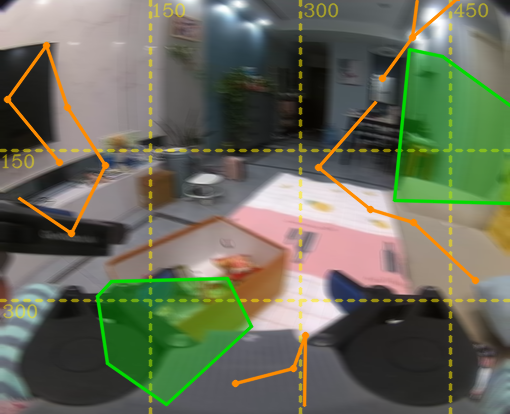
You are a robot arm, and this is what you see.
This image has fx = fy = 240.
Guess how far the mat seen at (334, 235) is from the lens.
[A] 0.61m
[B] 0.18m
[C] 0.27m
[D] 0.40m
[A] 0.61m
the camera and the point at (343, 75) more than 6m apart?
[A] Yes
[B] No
[B] No
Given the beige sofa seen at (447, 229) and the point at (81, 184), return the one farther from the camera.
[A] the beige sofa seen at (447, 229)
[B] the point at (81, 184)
[B] the point at (81, 184)
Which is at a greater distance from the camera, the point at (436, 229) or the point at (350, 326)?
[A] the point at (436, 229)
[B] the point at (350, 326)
[A] the point at (436, 229)
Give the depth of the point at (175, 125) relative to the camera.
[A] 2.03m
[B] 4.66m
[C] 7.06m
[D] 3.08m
[A] 2.03m
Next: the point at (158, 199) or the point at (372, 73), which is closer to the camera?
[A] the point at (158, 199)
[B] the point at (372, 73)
[A] the point at (158, 199)
